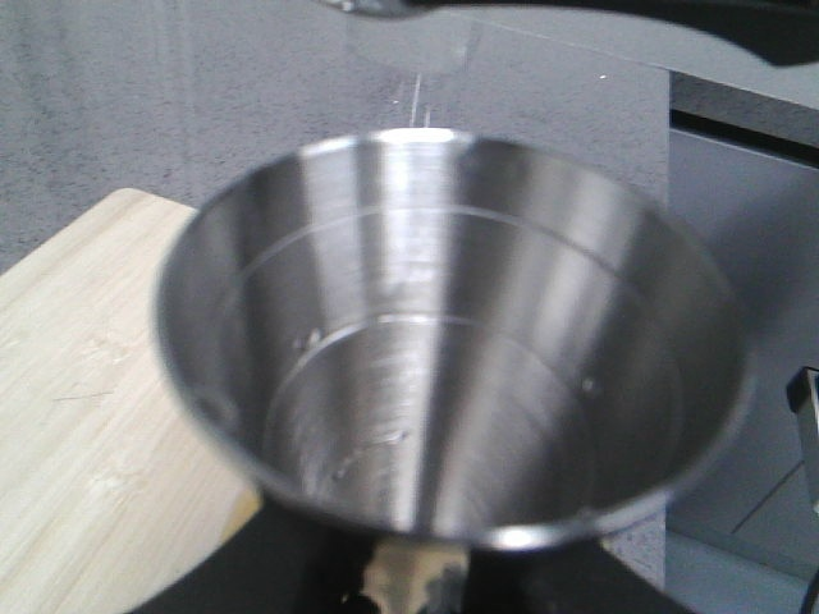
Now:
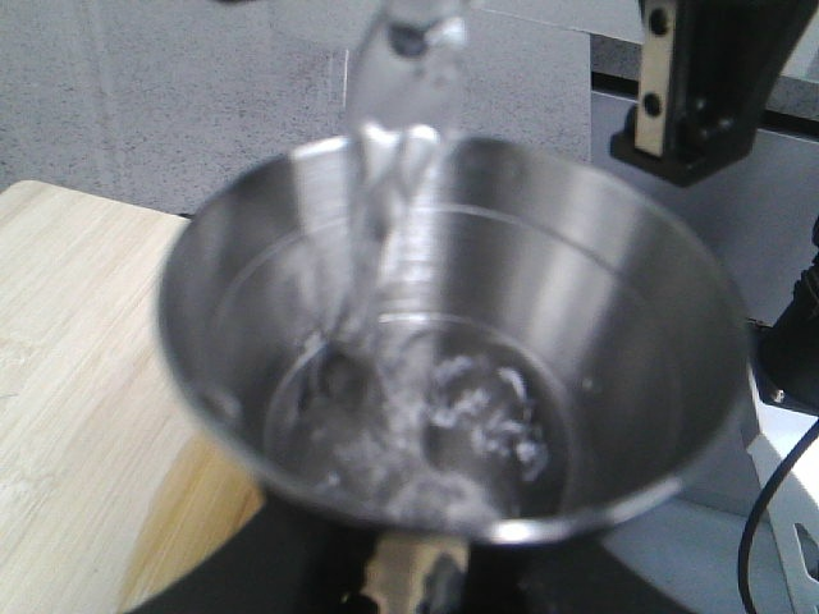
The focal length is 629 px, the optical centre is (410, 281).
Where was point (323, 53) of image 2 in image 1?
[404, 79]
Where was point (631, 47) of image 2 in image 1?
[712, 86]
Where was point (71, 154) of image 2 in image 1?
[165, 164]
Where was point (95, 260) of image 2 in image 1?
hidden
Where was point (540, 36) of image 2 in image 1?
[619, 71]
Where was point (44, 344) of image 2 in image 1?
[138, 346]
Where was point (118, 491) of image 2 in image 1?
[201, 494]
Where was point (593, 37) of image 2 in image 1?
[672, 74]
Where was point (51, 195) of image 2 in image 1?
[149, 203]
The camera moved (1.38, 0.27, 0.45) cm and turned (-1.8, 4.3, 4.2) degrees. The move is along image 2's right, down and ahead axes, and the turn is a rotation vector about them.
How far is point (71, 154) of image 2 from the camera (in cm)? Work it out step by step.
Same point in image 1: (165, 164)
Lens distortion: small
Corrected for the turn = (165, 164) rotated by (1.8, -4.3, -4.2) degrees = (98, 160)
Disparity in x = 98 - 71 = 27 px
Pixels from centre = 98 - 410 = -312 px
Depth = (focal length * move right - pixels from centre * move ahead) / disparity = (629 * 1.38 - (-312) * 0.45) / 27 = (868.02 - (-140.4)) / 27 = 1008.42 / 27 = 37.3 cm
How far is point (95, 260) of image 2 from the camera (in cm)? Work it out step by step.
Same point in image 1: hidden, so can't triangulate
Depth: about 29.3 cm
